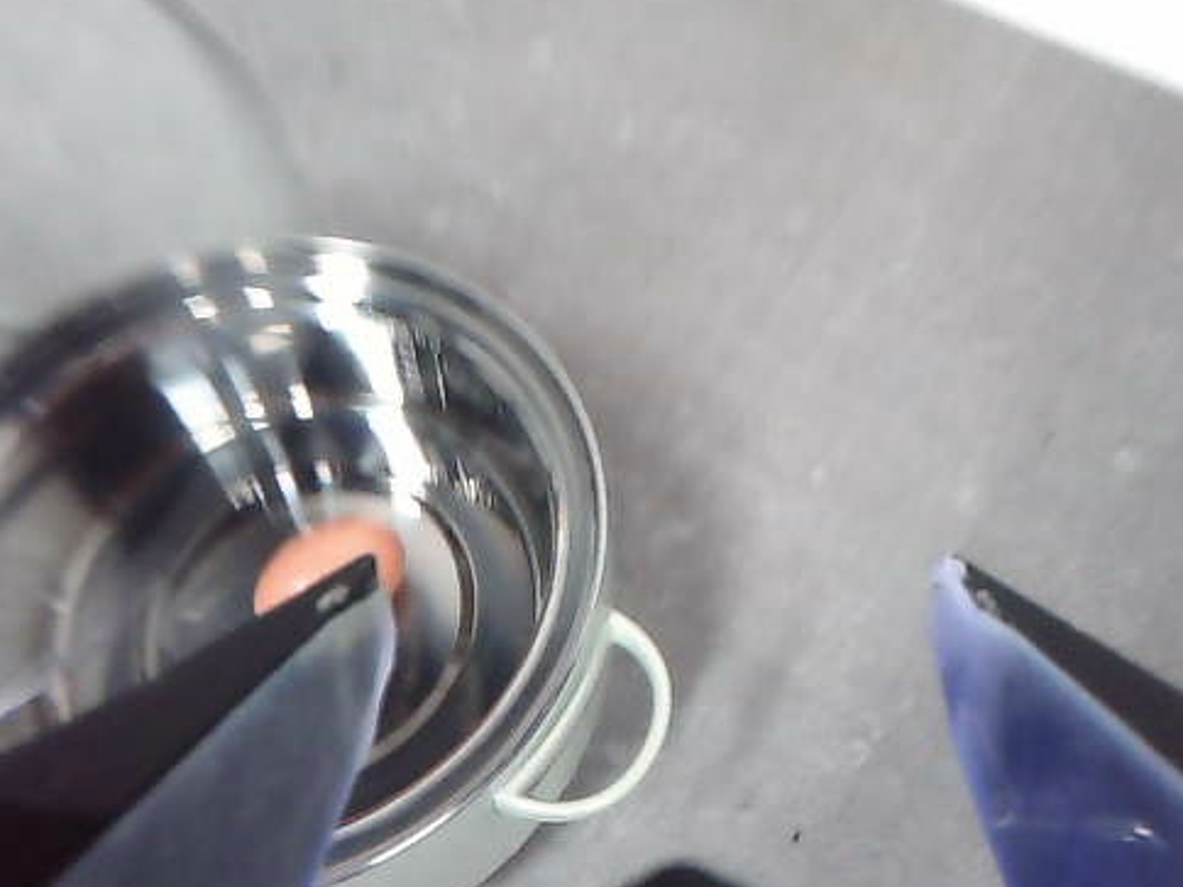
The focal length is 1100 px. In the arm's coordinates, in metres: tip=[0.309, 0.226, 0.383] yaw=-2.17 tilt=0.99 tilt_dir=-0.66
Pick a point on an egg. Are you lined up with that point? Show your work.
Egg: pixel (311, 555)
Where the gripper would land if it went straight down: below the picture
Error right in the picture ≈ -0.105 m
Error up in the picture ≈ 0.128 m
Picture right, in the arm's axes = (cos(yaw), sin(yaw)) = (cos(-2.17), sin(-2.17)) = (-0.564, -0.826)
Picture up, in the arm's axes = (-sin(yaw), cos(yaw)) = (0.826, -0.564)
Move = error right × picture right + error up × picture up = -0.105 × (-0.564, -0.826) + 0.128 × (0.826, -0.564) = (0.165, 0.015) m
Target = tip + move = (0.309, 0.226) + (0.165, 0.015) = (0.474, 0.241) m
Distance to move = √(0.165² + 0.015²) = 0.166 m
Lined up (within 0.02 m)? 0.166 ≥ 0.02, so no
